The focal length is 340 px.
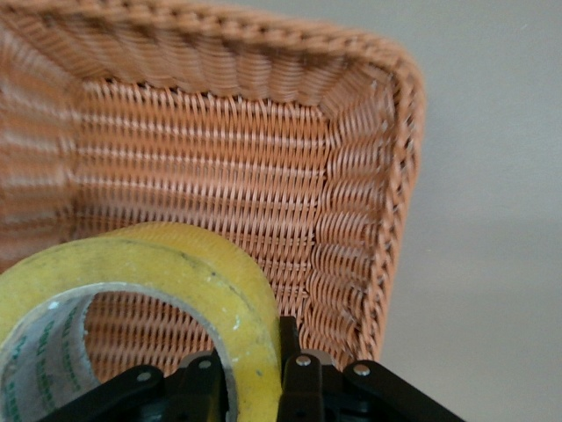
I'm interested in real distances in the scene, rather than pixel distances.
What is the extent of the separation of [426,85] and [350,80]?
83mm

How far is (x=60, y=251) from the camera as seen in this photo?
10.7 cm

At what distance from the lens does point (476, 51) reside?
0.806 feet

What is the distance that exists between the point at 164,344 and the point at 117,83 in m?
0.18

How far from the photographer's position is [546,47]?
0.25 m

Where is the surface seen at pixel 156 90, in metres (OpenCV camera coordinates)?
(-0.081, -0.078, 0.217)

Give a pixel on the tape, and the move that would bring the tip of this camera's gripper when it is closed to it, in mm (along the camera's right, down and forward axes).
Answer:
(168, 273), offset (-26, -40, -57)

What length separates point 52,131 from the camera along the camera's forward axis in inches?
8.19

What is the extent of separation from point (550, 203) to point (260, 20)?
0.863 feet

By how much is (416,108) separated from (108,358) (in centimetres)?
26.3

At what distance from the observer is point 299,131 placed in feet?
0.76

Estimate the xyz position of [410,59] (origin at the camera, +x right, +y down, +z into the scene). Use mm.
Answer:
(66, -79, 174)

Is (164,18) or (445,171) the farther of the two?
(445,171)

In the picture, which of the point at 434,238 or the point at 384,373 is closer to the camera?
the point at 384,373

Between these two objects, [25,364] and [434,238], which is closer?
[25,364]

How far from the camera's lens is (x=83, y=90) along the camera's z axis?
21.2 cm

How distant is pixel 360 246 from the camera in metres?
0.20

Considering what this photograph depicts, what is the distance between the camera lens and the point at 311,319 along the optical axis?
24.0 centimetres
